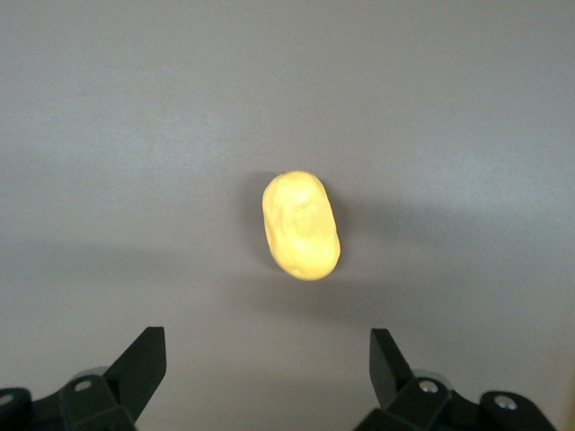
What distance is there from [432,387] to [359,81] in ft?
0.872

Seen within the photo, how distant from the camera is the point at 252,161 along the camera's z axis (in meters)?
0.309

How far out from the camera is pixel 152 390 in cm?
13.8

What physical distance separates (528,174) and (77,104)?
1.343 ft

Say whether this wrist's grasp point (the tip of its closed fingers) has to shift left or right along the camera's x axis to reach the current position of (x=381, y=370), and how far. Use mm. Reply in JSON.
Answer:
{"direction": "right", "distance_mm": 45}

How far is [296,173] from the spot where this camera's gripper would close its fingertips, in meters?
0.140

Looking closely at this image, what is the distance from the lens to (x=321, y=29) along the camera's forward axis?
30.0cm

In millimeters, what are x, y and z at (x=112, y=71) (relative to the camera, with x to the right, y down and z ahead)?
(-153, -127, 297)

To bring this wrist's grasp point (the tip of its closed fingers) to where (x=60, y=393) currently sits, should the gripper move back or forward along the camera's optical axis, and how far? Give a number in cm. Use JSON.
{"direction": "back", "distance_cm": 6.3}

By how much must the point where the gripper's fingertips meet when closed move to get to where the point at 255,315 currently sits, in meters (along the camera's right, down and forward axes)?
(-0.022, 0.027, 0.159)

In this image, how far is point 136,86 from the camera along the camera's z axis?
0.299m

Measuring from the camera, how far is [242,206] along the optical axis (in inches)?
12.31

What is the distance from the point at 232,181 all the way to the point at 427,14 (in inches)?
8.86

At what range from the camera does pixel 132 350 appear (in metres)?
0.127

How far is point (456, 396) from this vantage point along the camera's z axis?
0.354 feet

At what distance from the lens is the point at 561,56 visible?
310 millimetres

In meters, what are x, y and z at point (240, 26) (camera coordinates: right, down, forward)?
(-0.043, -0.166, 0.298)

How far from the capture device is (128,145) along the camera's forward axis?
0.304 metres

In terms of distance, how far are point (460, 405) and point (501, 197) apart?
27.2cm

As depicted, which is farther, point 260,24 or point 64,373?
point 64,373

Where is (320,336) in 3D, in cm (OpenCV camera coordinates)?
(2.8, 11.0, 32.8)

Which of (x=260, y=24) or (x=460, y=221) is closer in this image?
(x=260, y=24)

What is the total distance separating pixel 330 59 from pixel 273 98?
60mm

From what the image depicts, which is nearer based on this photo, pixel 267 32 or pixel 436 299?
pixel 267 32

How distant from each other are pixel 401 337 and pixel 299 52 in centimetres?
27.7
